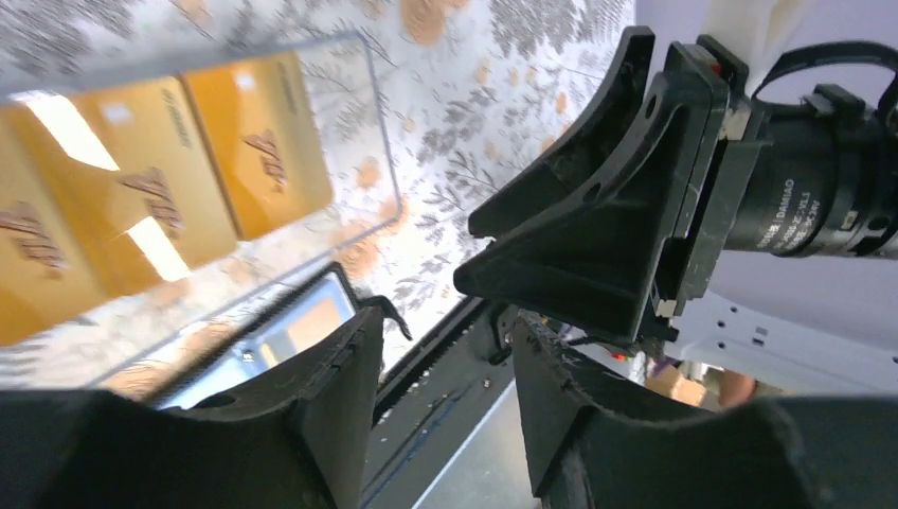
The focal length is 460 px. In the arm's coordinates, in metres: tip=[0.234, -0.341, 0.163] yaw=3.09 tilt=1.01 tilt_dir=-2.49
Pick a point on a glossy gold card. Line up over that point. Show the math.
Glossy gold card: pixel (51, 291)
Spot straight below the gripper: (236, 245)
Error right in the image ≈ -0.074 m
Error up in the image ≈ -0.005 m
Image right, in the arm's axes = (cos(yaw), sin(yaw)) = (cos(3.09), sin(3.09)) = (-0.999, 0.052)
Image up, in the arm's axes = (-sin(yaw), cos(yaw)) = (-0.052, -0.999)
Move = error right × image right + error up × image up = -0.074 × (-0.999, 0.052) + (-0.005) × (-0.052, -0.999) = (0.074, 0.001) m
Target = tip + move = (0.234, -0.341) + (0.074, 0.001) = (0.308, -0.340) m
Length of the move = √(0.074² + 0.001²) = 0.074 m
Lined up before the move (within 0.02 m)? 0.074 ≥ 0.02, so no
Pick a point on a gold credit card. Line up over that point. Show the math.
Gold credit card: pixel (248, 94)
Spot straight below the gripper: (236, 245)
Error right in the image ≈ 0.013 m
Error up in the image ≈ 0.074 m
Image right, in the arm's axes = (cos(yaw), sin(yaw)) = (cos(3.09), sin(3.09)) = (-0.999, 0.052)
Image up, in the arm's axes = (-sin(yaw), cos(yaw)) = (-0.052, -0.999)
Move = error right × image right + error up × image up = 0.013 × (-0.999, 0.052) + 0.074 × (-0.052, -0.999) = (-0.017, -0.073) m
Target = tip + move = (0.234, -0.341) + (-0.017, -0.073) = (0.217, -0.414) m
Length of the move = √((-0.017)² + (-0.073)²) = 0.075 m
Lined up before the move (within 0.02 m)? 0.075 ≥ 0.02, so no
